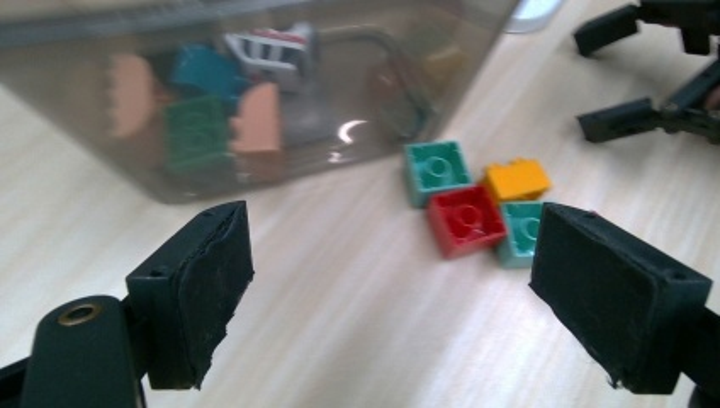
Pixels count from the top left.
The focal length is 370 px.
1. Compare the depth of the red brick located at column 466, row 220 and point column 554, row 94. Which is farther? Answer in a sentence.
That would be point column 554, row 94.
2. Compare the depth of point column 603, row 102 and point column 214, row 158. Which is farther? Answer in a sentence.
That would be point column 603, row 102.
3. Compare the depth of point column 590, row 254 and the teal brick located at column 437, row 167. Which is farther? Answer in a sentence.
That would be the teal brick located at column 437, row 167.
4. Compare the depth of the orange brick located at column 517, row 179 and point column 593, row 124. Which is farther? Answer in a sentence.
That would be point column 593, row 124.
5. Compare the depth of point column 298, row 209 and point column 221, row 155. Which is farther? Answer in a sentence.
That would be point column 298, row 209.
